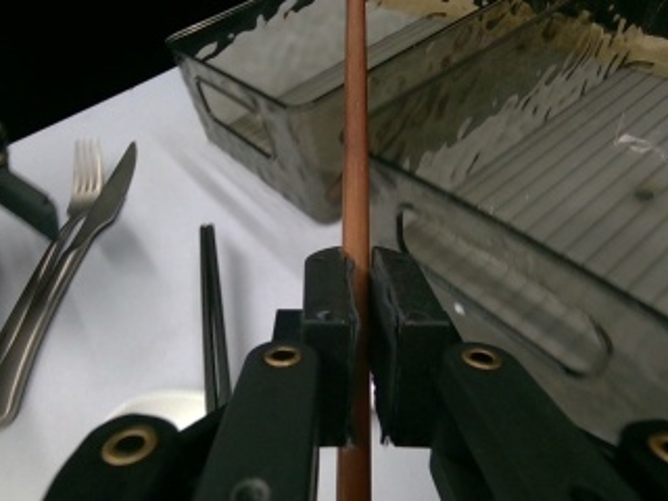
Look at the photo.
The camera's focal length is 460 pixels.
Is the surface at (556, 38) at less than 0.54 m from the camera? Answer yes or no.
yes
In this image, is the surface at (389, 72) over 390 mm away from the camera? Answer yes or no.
no
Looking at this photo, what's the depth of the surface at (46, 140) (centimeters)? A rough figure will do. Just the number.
38
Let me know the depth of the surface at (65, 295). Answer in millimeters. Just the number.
256
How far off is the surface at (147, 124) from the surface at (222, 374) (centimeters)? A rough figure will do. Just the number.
27
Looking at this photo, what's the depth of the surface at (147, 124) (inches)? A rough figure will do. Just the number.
15
